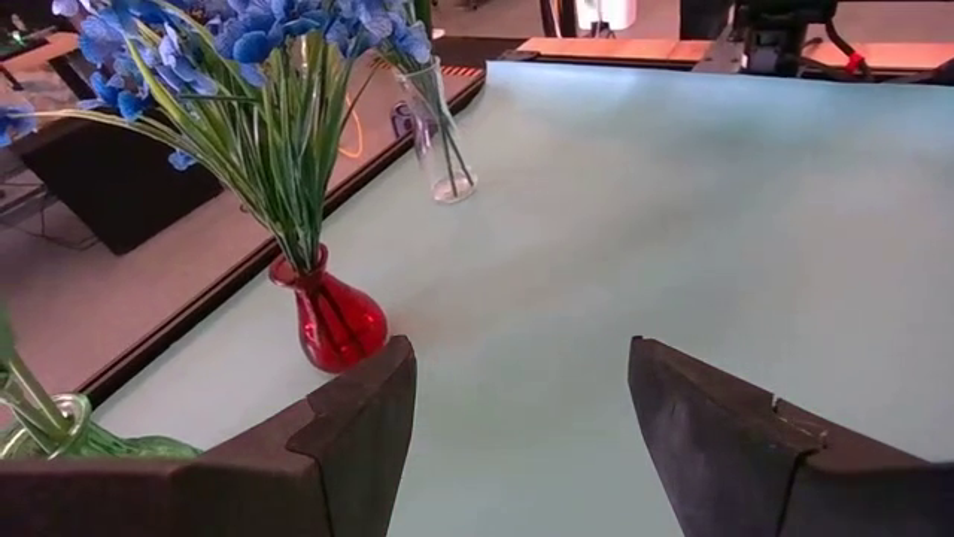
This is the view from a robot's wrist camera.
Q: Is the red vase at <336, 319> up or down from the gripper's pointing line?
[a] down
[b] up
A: [a] down
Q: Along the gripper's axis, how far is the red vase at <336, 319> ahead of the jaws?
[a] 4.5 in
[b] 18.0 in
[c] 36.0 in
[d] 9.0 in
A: [d] 9.0 in
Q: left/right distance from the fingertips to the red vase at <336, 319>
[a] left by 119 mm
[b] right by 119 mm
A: [a] left by 119 mm
